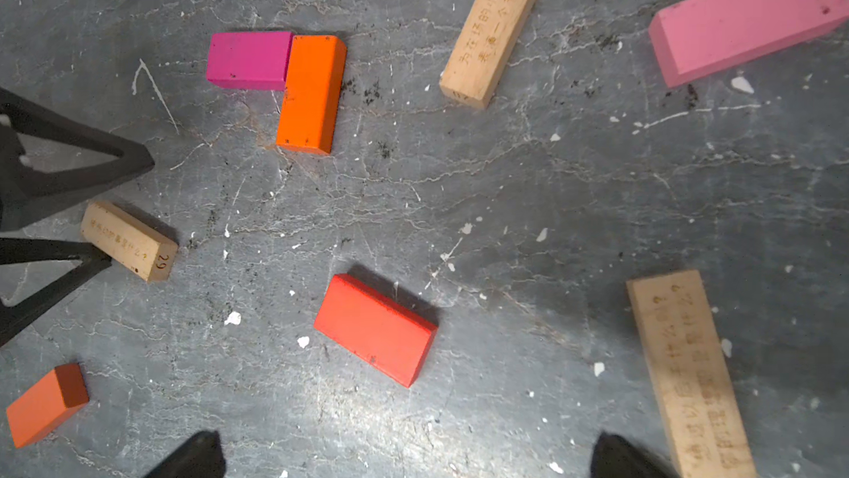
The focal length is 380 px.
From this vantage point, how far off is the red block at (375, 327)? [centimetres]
19.5 cm.
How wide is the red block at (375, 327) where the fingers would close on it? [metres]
0.032 m.
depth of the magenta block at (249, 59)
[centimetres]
23.1 cm.
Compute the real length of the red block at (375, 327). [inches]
2.4 in.
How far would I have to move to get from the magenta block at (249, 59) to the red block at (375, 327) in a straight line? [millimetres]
167 mm.
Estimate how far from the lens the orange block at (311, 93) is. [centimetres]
21.6 cm.
